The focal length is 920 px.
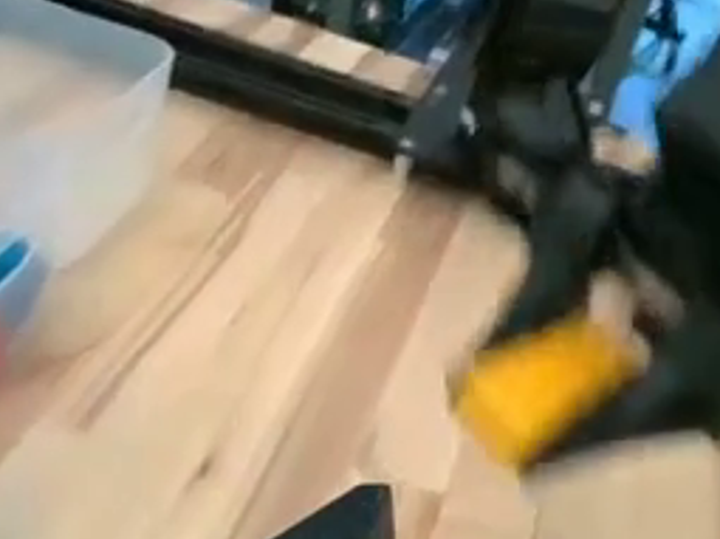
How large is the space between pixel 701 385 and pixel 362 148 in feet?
1.40

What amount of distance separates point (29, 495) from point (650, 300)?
25.5 centimetres

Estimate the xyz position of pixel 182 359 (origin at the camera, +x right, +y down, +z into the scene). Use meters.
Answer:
(-0.084, 0.045, 0.465)

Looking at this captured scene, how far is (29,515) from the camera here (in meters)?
0.38

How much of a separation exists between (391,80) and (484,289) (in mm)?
282

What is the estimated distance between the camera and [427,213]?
24.57 inches

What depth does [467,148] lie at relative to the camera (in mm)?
654

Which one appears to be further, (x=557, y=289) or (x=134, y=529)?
(x=134, y=529)

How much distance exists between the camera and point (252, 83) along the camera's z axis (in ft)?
2.29

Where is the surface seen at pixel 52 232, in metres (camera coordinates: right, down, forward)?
(-0.144, -0.016, 0.476)

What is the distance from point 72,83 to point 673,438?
0.46m

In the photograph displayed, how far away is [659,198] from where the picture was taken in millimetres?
309

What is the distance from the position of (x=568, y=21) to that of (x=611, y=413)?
13.84 inches

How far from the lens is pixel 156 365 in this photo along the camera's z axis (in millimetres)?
458

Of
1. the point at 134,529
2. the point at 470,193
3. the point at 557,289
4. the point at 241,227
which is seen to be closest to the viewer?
the point at 557,289

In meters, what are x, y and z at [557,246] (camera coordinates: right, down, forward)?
(0.069, -0.008, 0.313)

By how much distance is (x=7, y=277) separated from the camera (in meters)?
0.42

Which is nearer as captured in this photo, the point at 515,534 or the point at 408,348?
the point at 515,534

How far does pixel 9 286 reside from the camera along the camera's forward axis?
1.375 ft

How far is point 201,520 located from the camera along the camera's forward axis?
1.260 feet

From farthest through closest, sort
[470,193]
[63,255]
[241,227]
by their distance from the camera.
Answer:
[470,193], [241,227], [63,255]

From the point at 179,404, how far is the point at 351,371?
0.09m

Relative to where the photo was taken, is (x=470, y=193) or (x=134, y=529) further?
(x=470, y=193)
